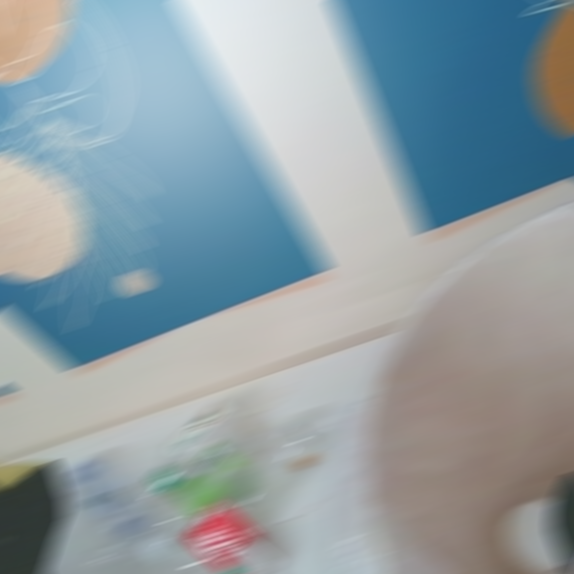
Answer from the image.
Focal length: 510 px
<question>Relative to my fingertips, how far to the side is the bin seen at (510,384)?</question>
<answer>That's 12.3cm to the right.</answer>
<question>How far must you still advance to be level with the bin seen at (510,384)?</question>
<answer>Looks like 18.2cm.</answer>
